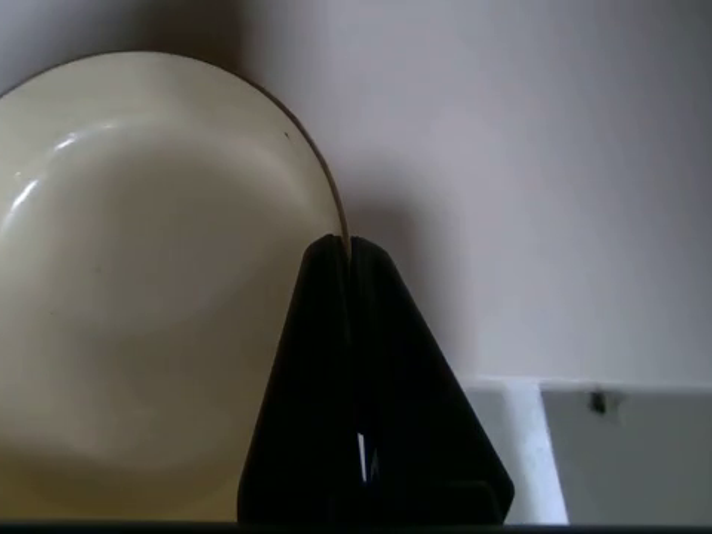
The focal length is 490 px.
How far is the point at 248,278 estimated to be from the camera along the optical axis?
169mm

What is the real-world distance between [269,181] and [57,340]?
0.10 meters

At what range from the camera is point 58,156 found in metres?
0.17

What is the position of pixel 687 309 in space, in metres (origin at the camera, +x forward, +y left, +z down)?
(0.186, -0.118, 0.015)

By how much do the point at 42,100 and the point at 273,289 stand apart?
10.2cm

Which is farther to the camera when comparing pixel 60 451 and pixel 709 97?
pixel 709 97

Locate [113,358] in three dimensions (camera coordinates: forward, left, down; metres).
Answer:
(0.169, 0.088, 0.033)

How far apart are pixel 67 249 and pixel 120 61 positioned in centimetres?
7.0

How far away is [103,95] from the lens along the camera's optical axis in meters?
0.16

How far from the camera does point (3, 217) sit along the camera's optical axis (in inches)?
6.54

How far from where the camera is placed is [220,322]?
0.557 ft

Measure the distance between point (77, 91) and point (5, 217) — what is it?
54 mm

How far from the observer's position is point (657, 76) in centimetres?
19.9

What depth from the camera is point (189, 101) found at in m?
0.16

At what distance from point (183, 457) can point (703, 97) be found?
23.3cm

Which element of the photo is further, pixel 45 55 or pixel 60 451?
pixel 45 55

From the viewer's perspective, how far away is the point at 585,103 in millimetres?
198

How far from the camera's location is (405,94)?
0.648ft

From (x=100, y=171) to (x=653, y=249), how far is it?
0.20 m

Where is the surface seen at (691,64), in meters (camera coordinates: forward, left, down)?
(0.200, -0.128, -0.078)
